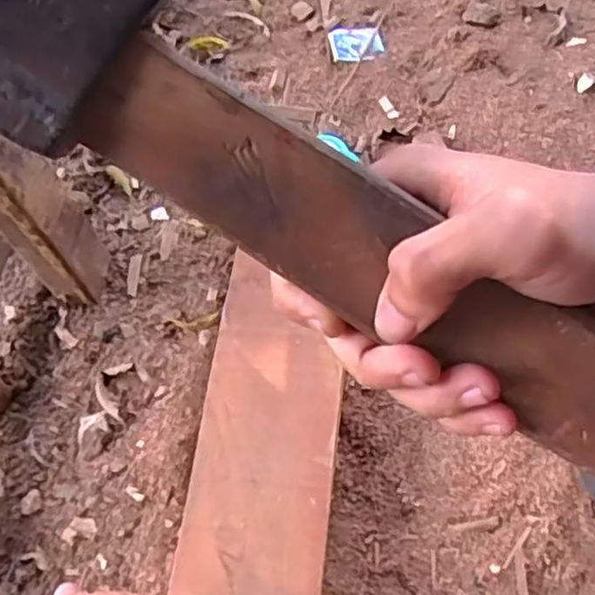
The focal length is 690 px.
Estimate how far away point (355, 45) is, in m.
0.907
